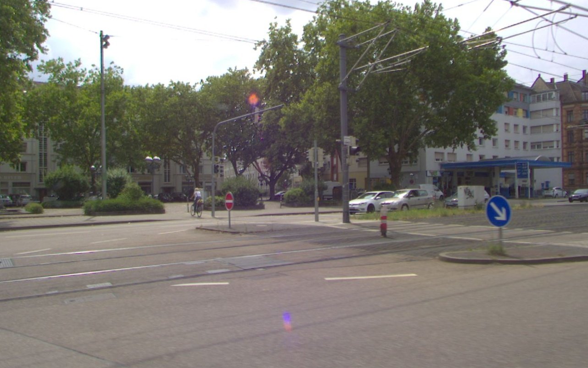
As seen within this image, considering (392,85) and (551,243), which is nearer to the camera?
(551,243)

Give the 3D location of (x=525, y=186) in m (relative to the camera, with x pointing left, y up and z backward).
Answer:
(-34.25, -0.34, -69.52)

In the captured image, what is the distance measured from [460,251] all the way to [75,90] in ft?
187

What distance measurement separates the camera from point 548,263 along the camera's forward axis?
848 centimetres

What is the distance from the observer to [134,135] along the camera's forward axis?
53548 millimetres

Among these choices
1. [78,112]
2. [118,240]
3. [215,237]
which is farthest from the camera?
[78,112]

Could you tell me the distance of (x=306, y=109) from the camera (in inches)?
1714

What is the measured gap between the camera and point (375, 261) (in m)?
8.89

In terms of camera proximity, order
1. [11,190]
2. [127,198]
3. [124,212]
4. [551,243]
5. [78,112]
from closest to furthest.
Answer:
[551,243] → [124,212] → [127,198] → [78,112] → [11,190]

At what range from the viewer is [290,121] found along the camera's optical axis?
44537 millimetres

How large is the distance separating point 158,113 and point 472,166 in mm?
44664

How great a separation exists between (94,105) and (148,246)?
44746 millimetres

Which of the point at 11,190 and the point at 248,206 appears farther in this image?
the point at 11,190

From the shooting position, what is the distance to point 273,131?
55.8 meters

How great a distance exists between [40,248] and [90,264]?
3.55 meters

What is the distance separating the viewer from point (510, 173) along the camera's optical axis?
66818mm

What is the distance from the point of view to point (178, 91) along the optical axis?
63.1 m

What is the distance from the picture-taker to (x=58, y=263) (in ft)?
28.4

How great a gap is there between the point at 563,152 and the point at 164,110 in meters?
69.1

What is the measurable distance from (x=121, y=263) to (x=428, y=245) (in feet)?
23.9

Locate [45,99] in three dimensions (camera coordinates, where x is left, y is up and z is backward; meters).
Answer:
(28.94, 9.44, -50.60)

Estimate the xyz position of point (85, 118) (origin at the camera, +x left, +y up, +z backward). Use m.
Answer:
(24.26, 7.24, -50.71)

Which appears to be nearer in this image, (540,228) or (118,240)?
(118,240)
